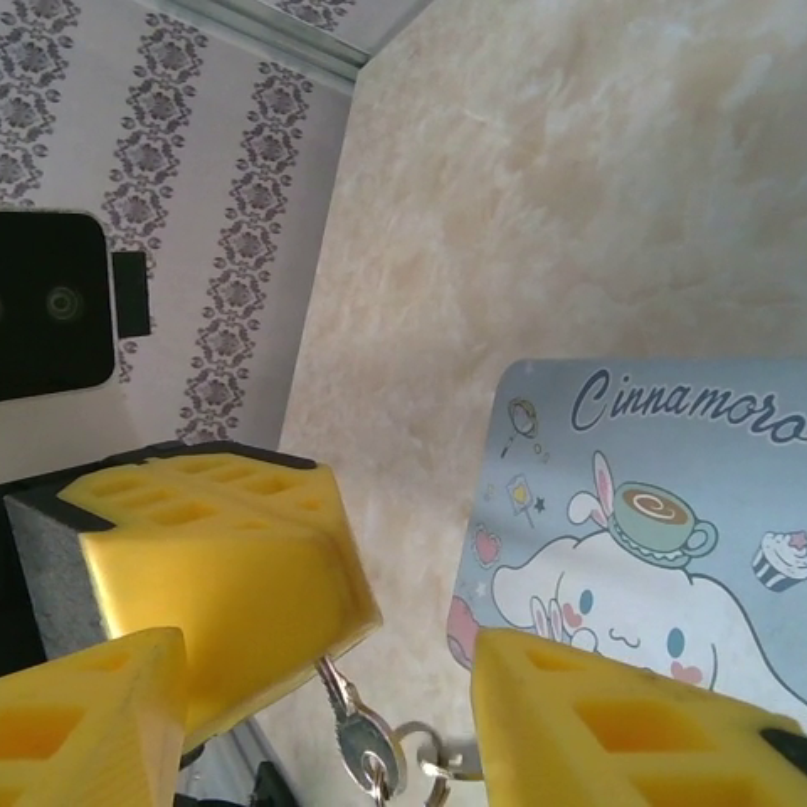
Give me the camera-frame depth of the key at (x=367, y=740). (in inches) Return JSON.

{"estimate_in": 4.0}

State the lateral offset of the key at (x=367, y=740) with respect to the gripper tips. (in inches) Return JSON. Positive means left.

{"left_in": -0.2}

